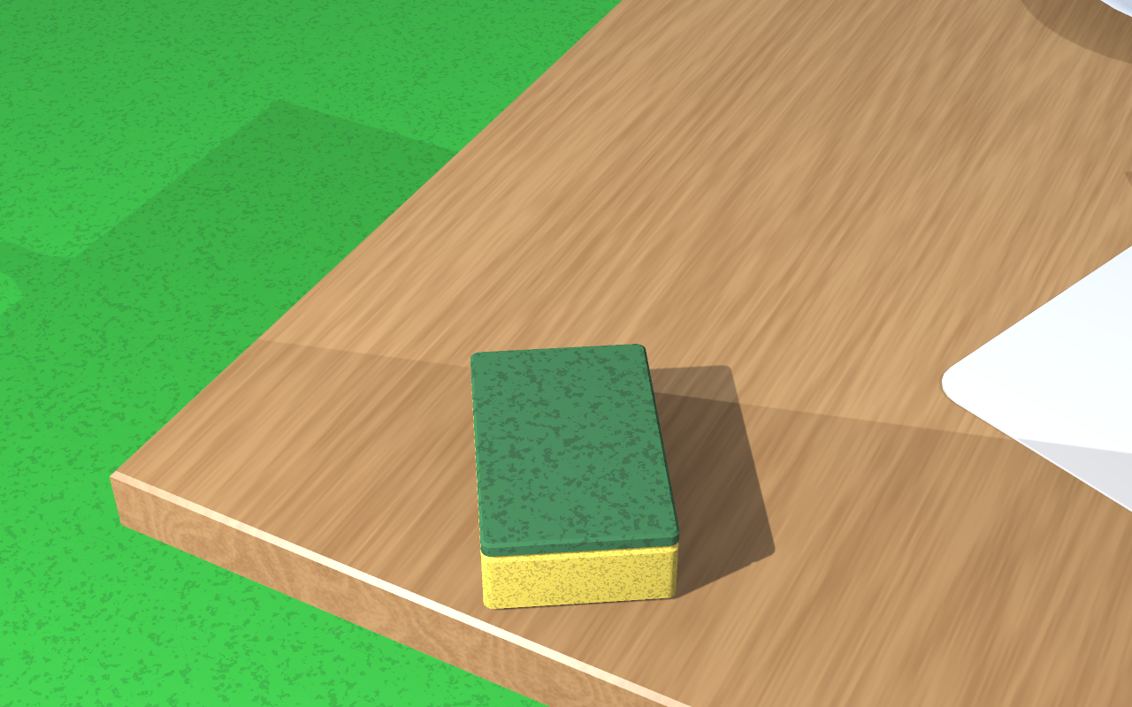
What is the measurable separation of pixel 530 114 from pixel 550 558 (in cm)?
31.8

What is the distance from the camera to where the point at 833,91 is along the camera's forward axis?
80.7cm

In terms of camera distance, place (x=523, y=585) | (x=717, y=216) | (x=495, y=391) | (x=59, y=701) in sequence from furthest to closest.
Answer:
(x=59, y=701), (x=717, y=216), (x=495, y=391), (x=523, y=585)

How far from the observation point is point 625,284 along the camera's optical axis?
26.98 inches

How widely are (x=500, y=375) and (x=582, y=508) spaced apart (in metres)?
0.074

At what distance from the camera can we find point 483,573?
53.5 cm

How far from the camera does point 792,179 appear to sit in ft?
2.448

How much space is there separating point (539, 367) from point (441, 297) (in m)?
0.099

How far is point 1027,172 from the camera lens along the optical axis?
75.0 centimetres

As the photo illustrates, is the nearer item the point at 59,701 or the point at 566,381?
the point at 566,381

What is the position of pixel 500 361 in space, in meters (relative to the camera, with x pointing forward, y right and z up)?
(0.596, -0.024, -0.003)

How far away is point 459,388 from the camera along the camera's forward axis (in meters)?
0.634

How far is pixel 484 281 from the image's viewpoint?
68.7 cm

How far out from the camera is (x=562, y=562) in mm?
532

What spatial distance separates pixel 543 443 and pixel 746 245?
7.29 inches

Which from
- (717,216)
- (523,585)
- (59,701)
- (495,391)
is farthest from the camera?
(59,701)

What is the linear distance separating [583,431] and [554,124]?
0.257m

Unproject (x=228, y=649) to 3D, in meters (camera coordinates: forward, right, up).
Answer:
(1.608, -0.331, -0.291)

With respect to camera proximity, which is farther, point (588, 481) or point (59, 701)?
point (59, 701)

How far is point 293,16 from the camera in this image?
2623mm

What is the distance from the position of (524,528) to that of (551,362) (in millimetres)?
84

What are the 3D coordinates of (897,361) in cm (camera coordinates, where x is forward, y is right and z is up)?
(64.6, 13.1, -0.3)
